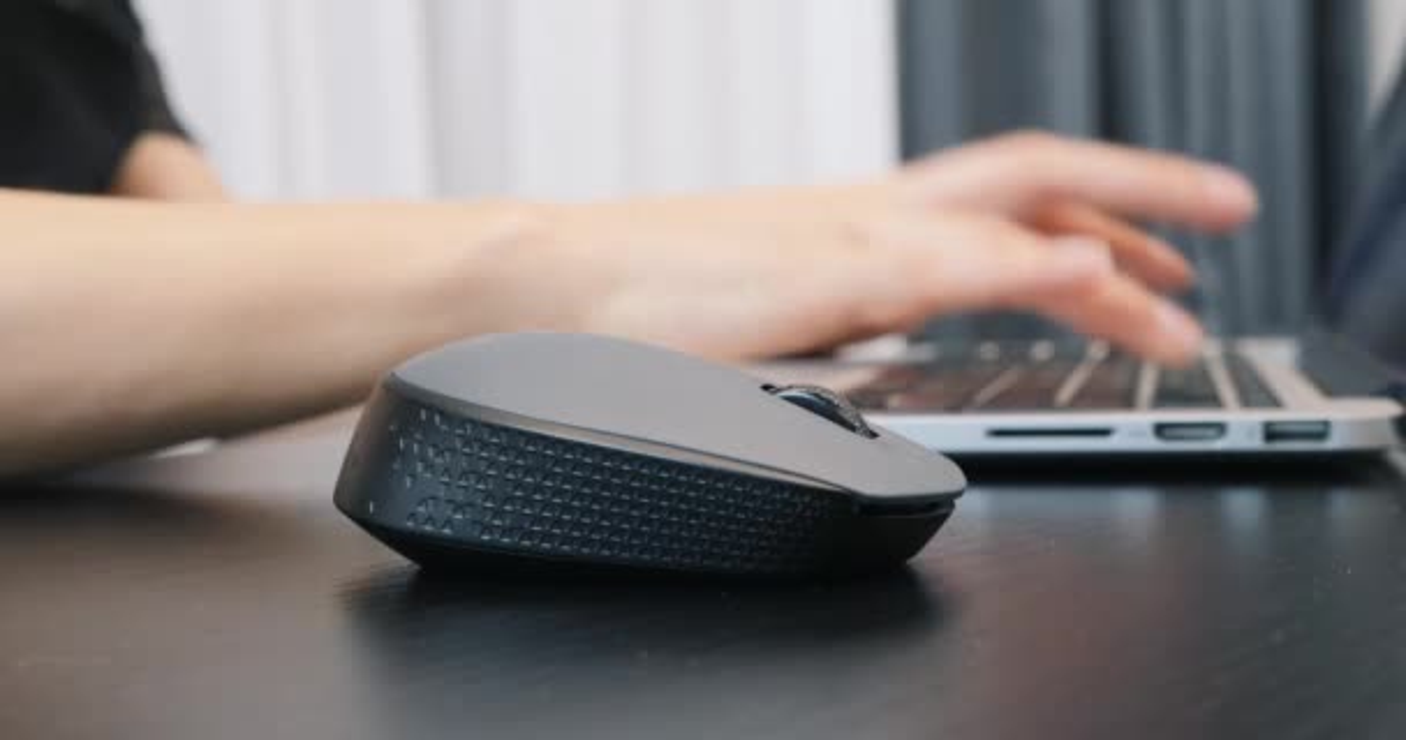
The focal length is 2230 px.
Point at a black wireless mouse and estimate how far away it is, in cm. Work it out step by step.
Pixel: (632, 463)
Endpoints: (354, 440), (960, 491)
Apparent size = sqrt((960 - 354)**2 + (491 - 440)**2) = 608 px
Real size ~ 8.9 cm
Distance from the camera = focal length * real size / apparent size = 2230 * 8.9 / 608 = 32.6 cm
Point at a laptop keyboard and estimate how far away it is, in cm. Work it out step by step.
Pixel: (1062, 380)
Endpoints: (849, 394), (1266, 385)
Apparent size = sqrt((1266 - 849)**2 + (394 - 385)**2) = 417 px
Real size ~ 9.2 cm
Distance from the camera = focal length * real size / apparent size = 2230 * 9.2 / 417 = 49.2 cm
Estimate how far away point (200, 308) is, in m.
0.418
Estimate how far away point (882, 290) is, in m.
0.554
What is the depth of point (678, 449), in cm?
32.5
